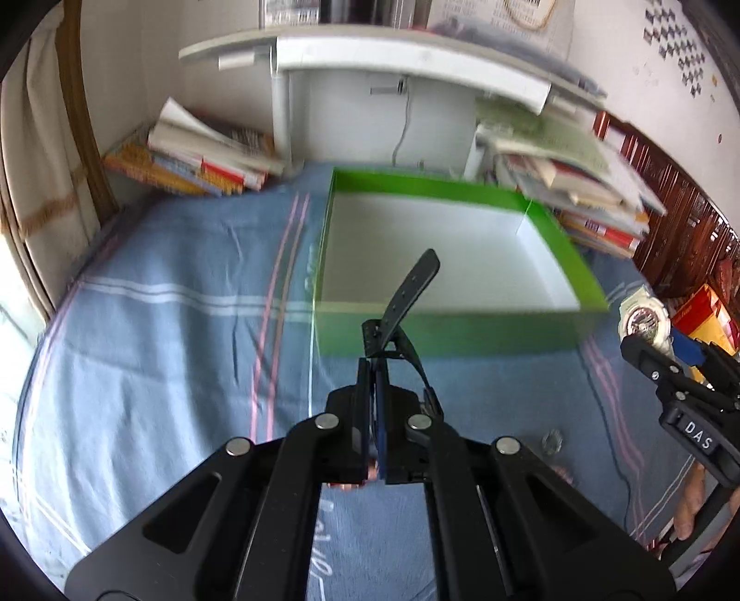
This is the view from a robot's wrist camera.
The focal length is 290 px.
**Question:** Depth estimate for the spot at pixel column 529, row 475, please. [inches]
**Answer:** 2.0

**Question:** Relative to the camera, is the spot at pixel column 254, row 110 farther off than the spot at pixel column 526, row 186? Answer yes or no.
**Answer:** Yes.

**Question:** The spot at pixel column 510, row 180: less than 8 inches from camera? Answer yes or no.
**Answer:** No.

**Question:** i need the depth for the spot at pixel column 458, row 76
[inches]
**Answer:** 6.9

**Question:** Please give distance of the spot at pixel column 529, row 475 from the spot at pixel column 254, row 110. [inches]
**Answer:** 22.8

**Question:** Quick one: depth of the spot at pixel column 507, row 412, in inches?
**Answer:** 8.3

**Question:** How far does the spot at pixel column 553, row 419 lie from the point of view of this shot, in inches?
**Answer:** 8.1

